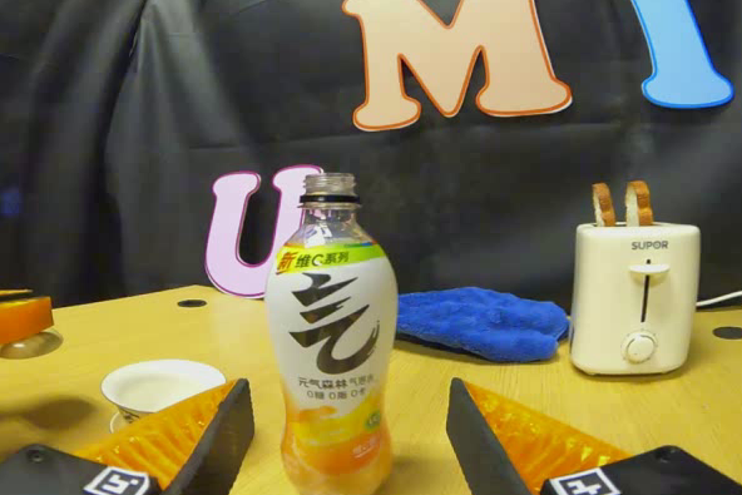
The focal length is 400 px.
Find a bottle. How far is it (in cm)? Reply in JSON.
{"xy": [329, 286], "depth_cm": 17.4}
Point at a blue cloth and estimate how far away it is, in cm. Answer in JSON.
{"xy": [501, 326], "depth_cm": 46.9}
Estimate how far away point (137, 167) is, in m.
0.978
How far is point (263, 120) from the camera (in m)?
0.909
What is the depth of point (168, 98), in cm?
101.9
